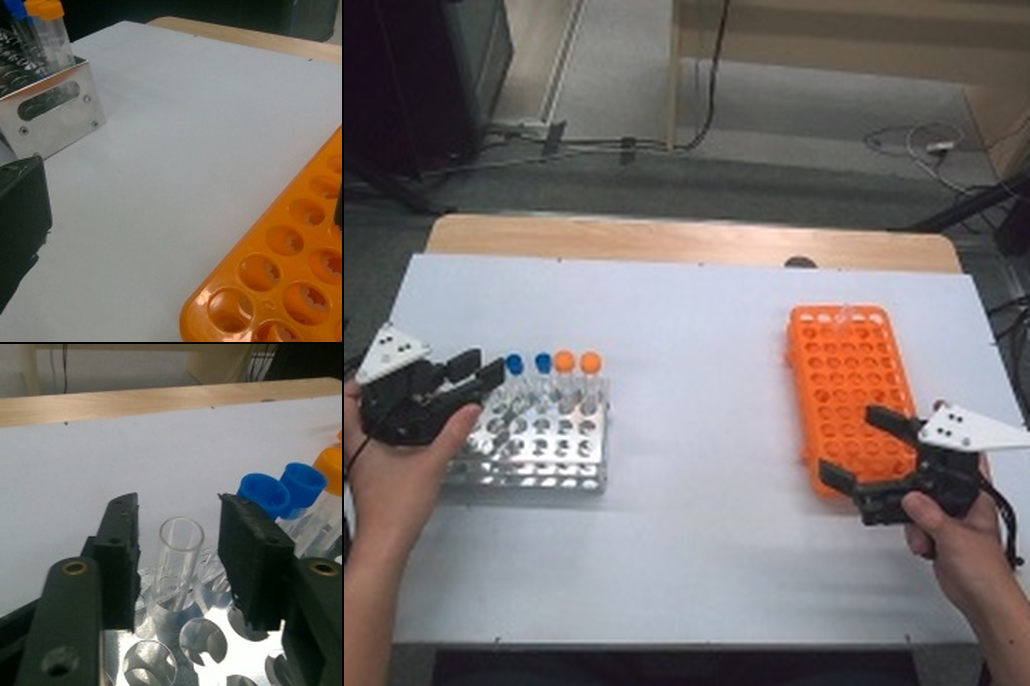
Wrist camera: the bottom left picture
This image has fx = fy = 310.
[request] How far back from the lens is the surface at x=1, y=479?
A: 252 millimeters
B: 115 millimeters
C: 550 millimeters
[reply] A: 252 millimeters
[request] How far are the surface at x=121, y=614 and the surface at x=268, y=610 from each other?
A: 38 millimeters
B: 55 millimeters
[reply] A: 38 millimeters
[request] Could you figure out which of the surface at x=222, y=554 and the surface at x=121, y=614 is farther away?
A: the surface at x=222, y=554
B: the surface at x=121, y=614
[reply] A: the surface at x=222, y=554
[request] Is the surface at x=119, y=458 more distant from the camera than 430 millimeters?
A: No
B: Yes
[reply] A: No
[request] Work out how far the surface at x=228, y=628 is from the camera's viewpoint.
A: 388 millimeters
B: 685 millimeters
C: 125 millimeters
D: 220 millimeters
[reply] C: 125 millimeters
